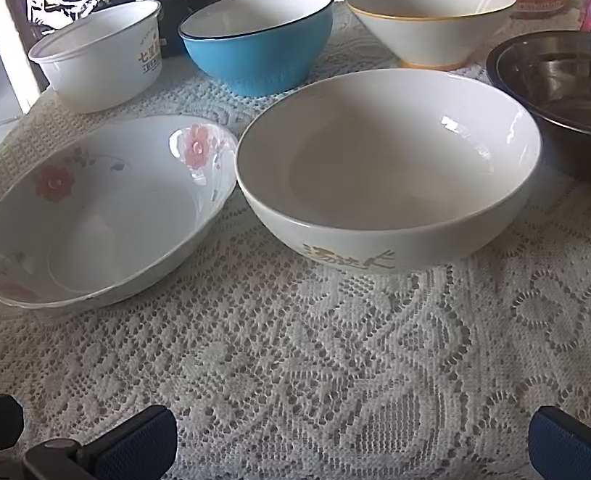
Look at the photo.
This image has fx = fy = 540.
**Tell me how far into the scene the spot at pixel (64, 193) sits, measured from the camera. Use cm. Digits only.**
39.0

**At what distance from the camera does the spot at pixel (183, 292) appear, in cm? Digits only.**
31.0

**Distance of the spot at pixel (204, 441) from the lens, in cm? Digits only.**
23.5

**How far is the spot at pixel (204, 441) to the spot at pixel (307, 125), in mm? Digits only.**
198

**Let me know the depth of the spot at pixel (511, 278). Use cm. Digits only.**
27.3

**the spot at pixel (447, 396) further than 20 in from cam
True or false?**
false

